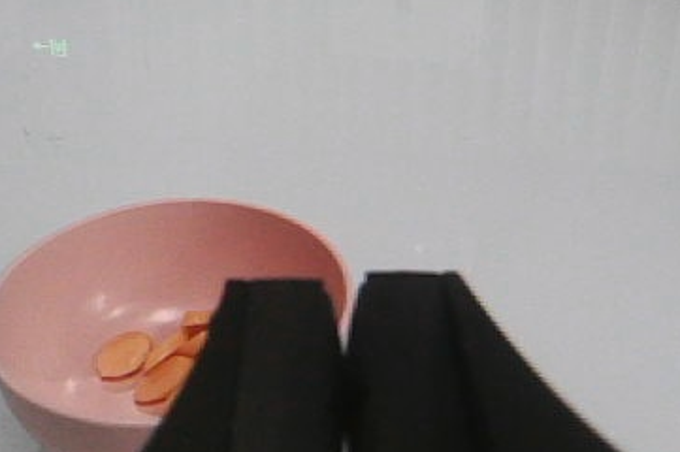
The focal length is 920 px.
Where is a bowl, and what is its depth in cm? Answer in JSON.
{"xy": [125, 270], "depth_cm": 38.7}
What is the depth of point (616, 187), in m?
0.524
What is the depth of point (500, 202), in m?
0.509
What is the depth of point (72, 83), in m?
0.655
